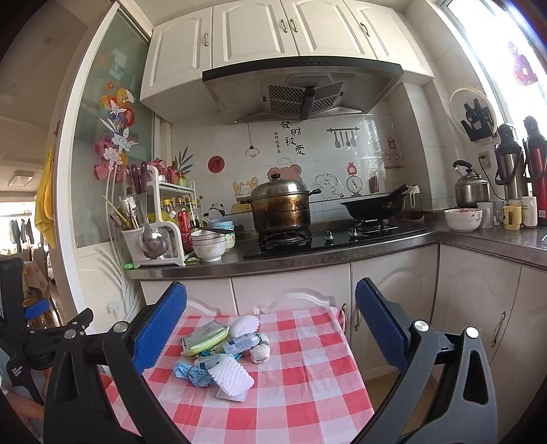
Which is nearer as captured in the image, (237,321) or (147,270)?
(237,321)

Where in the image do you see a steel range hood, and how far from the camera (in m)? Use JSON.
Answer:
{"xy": [301, 89], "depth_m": 0.810}

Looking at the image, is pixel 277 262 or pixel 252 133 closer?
pixel 277 262

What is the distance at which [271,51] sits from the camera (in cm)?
73.8

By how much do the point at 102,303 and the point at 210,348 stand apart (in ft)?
1.583

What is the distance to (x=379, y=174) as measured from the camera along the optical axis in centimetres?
114.3

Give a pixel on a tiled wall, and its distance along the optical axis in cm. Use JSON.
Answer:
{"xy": [342, 157], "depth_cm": 114.9}

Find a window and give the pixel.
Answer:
(506, 51)

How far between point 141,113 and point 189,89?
314 mm

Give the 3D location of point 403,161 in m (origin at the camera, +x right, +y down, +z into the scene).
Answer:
(0.850, -0.397, 1.103)

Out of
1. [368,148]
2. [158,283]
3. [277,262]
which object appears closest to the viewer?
[277,262]

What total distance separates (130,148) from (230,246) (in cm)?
69.7

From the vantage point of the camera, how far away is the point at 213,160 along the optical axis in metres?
1.184

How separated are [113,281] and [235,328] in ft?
1.804

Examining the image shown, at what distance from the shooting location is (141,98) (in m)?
0.778

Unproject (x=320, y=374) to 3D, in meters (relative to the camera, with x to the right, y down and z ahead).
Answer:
(0.108, 0.328, 0.358)

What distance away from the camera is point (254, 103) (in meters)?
0.991

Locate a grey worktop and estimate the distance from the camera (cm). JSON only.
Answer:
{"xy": [342, 256], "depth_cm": 64.3}

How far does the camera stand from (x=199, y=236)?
68.6 cm

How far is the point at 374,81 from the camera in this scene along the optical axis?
2.421 feet

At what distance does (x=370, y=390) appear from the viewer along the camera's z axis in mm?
652
